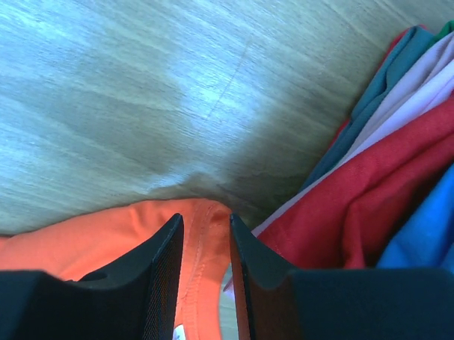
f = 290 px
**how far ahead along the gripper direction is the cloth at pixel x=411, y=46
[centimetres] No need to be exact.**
7

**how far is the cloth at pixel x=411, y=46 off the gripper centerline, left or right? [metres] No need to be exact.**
right by 0.11

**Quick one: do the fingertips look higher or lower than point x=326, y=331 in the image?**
higher

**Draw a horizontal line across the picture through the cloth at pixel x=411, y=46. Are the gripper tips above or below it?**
below

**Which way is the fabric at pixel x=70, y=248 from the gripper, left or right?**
left

